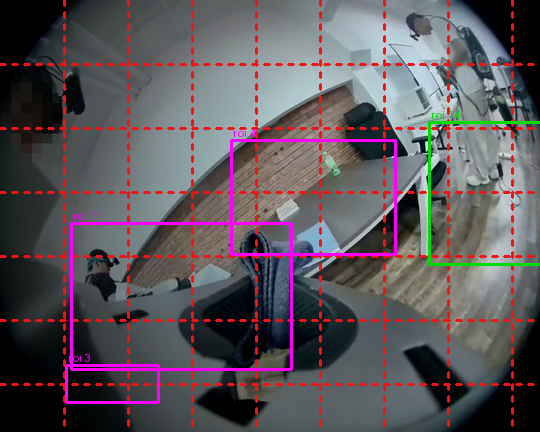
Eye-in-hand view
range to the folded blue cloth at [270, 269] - 0.09 m
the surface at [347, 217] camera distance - 0.47 m
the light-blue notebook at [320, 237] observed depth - 0.49 m
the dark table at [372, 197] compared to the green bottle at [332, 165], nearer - The dark table
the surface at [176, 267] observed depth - 1.30 m
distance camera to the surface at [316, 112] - 0.97 m
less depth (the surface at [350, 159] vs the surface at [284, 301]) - The surface at [284, 301]
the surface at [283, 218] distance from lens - 0.93 m
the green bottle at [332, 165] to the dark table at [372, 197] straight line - 0.56 m
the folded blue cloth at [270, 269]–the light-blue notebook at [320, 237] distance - 0.45 m
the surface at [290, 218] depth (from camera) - 0.87 m
